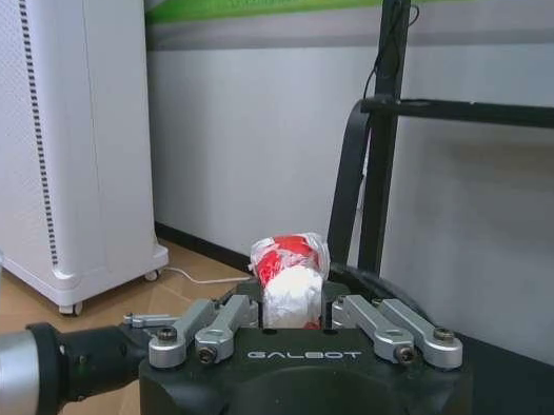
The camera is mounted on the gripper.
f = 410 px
**Question:** Let me check the distance from the spot at pixel 327,171 to the spot at pixel 325,222. Measure in cm.
**Answer:** 14.1 cm

**Question:** If you stretched a string from the spot at pixel 526,230 straight to the spot at pixel 522,193, how long would it be? Measure in cm.
**Answer:** 7.5 cm

**Question:** Quick check: how far is the spot at pixel 527,75 from the spot at pixel 340,62? Measure in cm.
**Answer:** 39.4 cm

**Question:** Depth-wise, the spot at pixel 32,47 or the spot at pixel 340,62: which comes first?
**Answer:** the spot at pixel 32,47

**Question:** What's the distance from my viewpoint to the spot at pixel 325,222? Measure in cm.
**Answer:** 111.6 cm

**Question:** Distance of the spot at pixel 527,75 from the lens? Measure in cm.
**Answer:** 76.8 cm

**Question:** how far past the spot at pixel 526,230 is the spot at pixel 327,171, depth-wise
Measure in cm.
**Answer:** 25.0 cm

**Question:** Work out how far the spot at pixel 522,193 is from the camera's viewpoint. Measure in cm.
**Answer:** 81.6 cm

